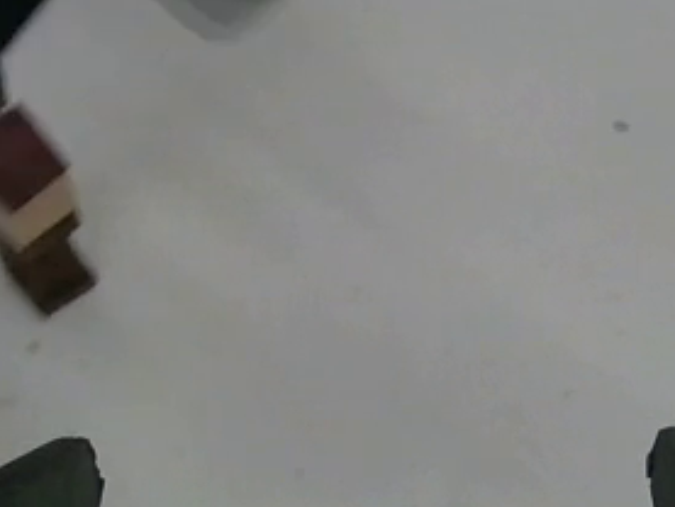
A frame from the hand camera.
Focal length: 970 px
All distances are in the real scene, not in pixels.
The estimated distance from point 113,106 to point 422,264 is 0.175 m.
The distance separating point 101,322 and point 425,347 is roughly 0.146 m.
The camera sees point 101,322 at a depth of 0.436 m.
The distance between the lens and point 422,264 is 0.465 m.
